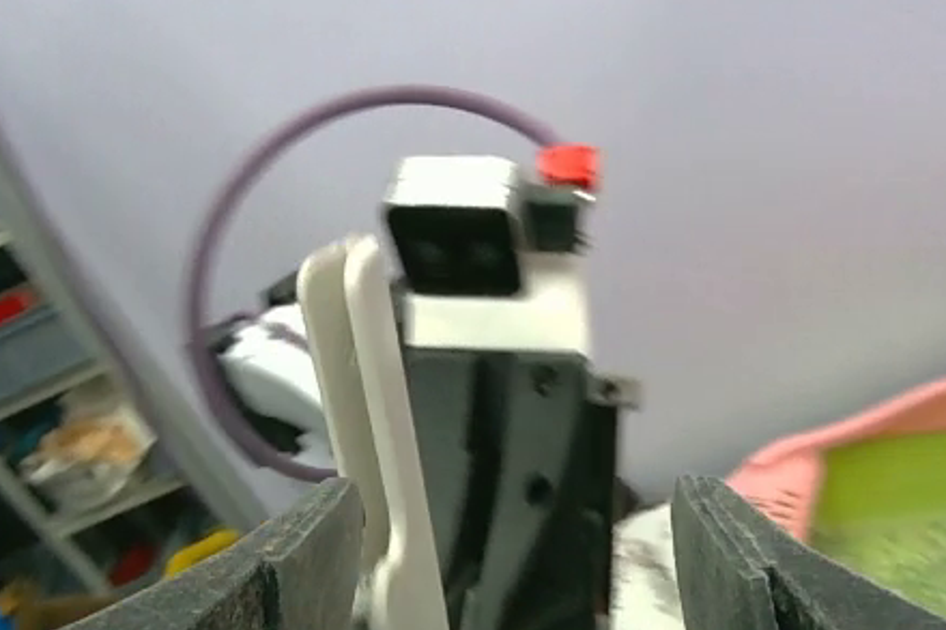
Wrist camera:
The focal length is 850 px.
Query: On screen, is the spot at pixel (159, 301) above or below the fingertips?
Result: above
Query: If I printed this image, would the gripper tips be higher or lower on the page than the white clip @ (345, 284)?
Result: lower
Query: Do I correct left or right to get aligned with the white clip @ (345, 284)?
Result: left
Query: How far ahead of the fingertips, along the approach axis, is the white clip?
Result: 4.0 centimetres
